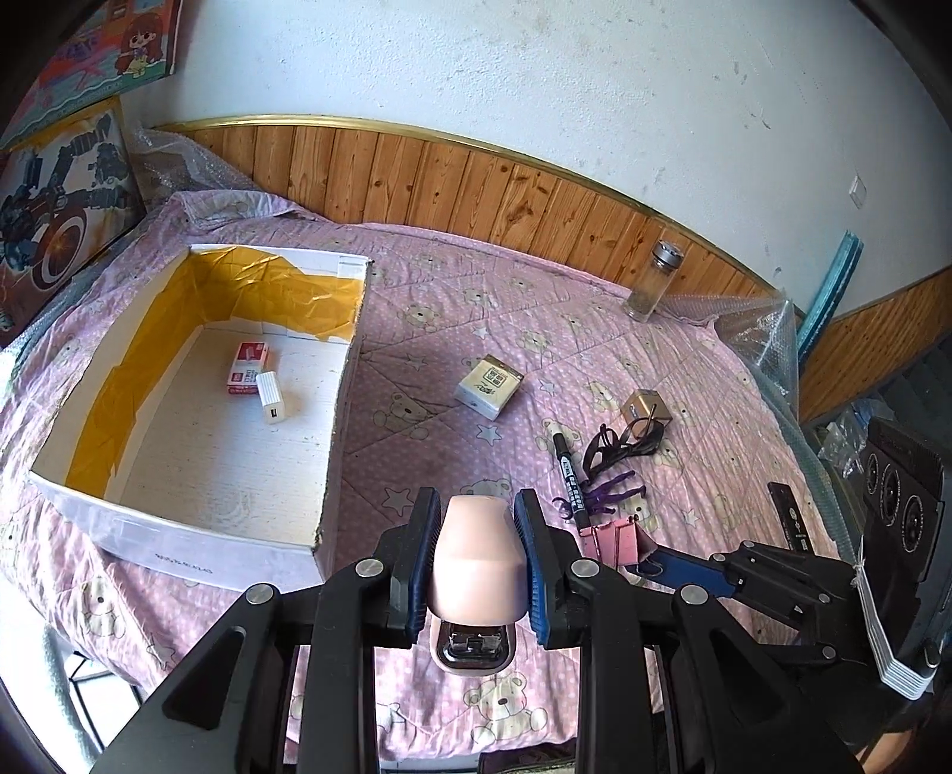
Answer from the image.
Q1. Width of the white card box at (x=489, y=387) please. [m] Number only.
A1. 0.055

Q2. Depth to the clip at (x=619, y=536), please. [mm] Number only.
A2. 134

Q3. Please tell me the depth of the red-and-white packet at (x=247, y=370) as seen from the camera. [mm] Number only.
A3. 336

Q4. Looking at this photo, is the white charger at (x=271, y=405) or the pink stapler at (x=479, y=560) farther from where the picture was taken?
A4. white charger

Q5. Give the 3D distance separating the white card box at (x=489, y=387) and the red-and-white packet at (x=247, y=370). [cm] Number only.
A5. 27.1

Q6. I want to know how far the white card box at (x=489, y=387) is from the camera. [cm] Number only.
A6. 41.1

